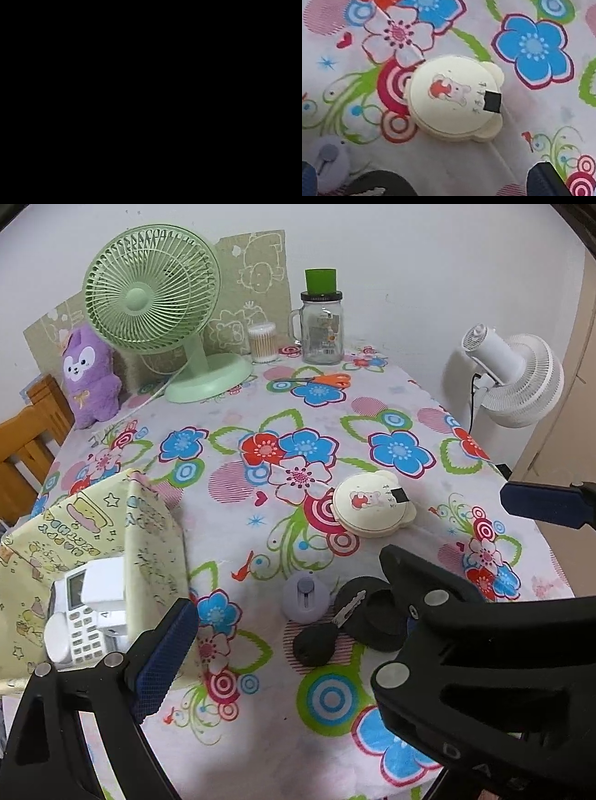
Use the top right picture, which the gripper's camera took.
Q1. Could you estimate how far the cream compact at pixel (455, 99) is from the camera in cm?
A1. 25.5

Q2. For a two-finger grasp, how wide is the cream compact at pixel (455, 99) in cm?
A2. 7.4

